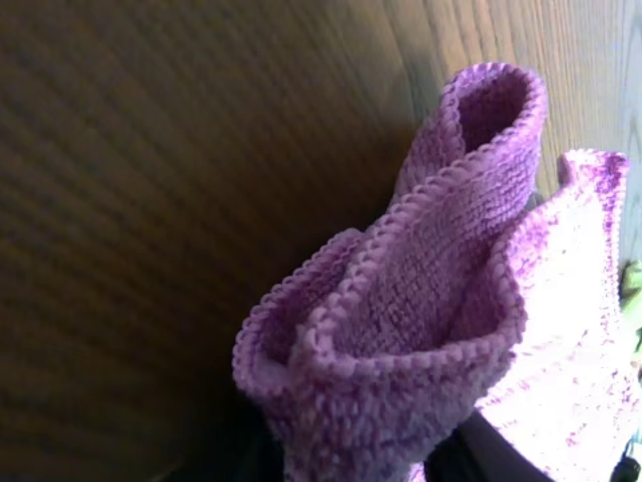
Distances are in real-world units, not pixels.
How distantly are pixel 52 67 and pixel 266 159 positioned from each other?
0.036 meters

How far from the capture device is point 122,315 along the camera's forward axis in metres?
0.068

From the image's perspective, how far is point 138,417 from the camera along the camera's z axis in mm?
74

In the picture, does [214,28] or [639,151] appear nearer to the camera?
[214,28]

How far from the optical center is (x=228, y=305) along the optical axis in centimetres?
8.2

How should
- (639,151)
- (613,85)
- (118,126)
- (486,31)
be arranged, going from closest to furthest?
(118,126), (486,31), (613,85), (639,151)

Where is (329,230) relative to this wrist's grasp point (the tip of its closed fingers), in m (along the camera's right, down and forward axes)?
(-0.002, -0.036, 0.004)

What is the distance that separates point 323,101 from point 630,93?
13.45 inches

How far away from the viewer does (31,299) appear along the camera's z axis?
0.059 metres

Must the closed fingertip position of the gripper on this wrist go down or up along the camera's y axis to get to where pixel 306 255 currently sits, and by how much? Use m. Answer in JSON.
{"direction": "up", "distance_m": 0.031}

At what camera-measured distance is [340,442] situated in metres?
0.061

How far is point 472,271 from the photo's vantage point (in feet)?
0.283

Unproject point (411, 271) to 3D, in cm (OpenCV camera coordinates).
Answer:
(1.6, 0.5, 7.8)

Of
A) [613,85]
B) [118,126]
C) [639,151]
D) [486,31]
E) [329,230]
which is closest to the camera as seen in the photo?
[118,126]

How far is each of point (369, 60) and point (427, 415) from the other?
7.4 centimetres

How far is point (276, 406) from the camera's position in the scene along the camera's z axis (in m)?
0.064

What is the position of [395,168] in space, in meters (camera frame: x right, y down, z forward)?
(0.019, -0.019, 0.113)

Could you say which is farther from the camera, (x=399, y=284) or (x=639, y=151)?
(x=639, y=151)

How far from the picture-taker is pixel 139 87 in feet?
0.206

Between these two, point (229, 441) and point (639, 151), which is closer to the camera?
point (229, 441)

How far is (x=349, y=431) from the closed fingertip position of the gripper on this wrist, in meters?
0.035

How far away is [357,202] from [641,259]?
70.8 cm

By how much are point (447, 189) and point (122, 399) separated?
6.5 centimetres

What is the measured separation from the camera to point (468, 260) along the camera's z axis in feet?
0.280

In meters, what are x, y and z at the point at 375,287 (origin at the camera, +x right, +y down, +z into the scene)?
(0.009, 0.008, 0.072)

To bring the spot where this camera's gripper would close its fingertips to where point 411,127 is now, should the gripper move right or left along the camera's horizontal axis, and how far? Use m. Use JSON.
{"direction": "right", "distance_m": 0.020}

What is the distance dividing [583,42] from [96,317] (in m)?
0.245
